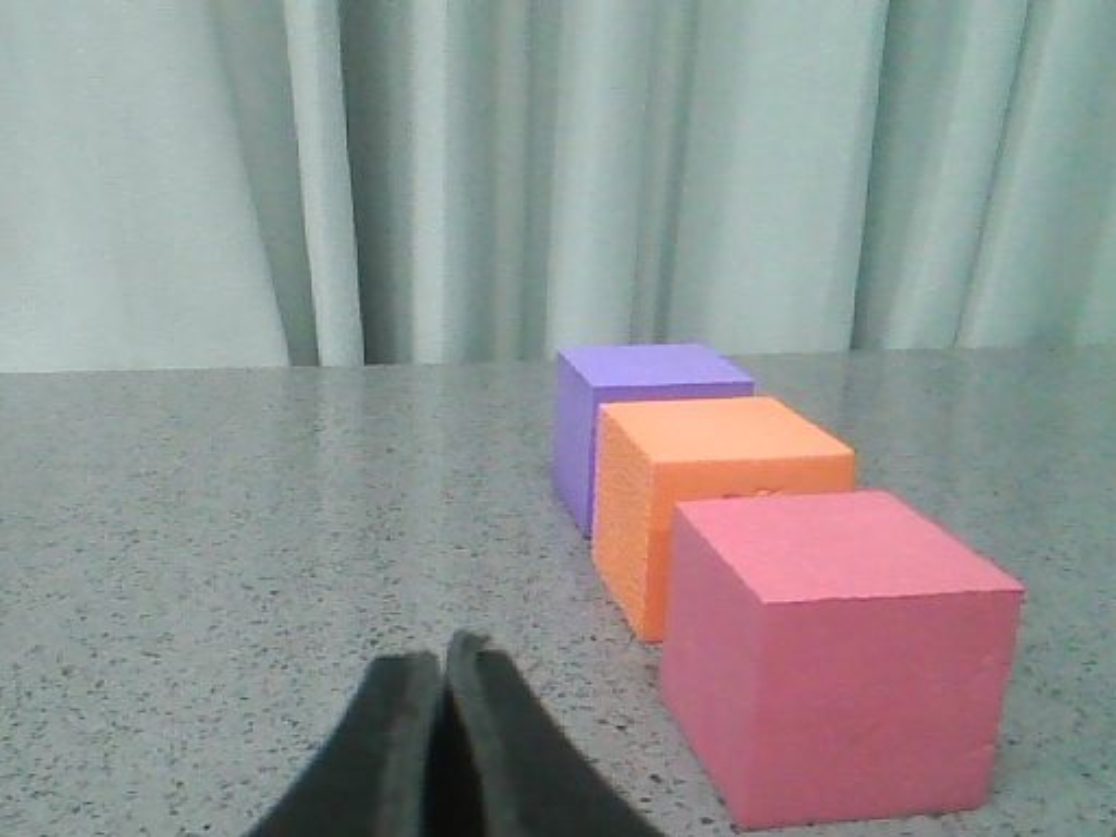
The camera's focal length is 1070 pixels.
If this were one lens of a stereo pair, which would show the smaller disparity between left and right images: the purple block at (598, 375) or the pink-red block at (840, 644)?
Answer: The purple block
If this image were shown on a transparent display and viewed from its front, is the pink-red block at (840, 644) to the right or left of the orange block at (670, 452)?
Answer: Right
Reading the objects left to right like words in a sentence, does the pink-red block at (840, 644) come after or before the orange block at (670, 452)?
Answer: After
With scissors working down from the picture's top, which of the pink-red block at (840, 644) or the orange block at (670, 452) do they reach first?
Answer: The orange block
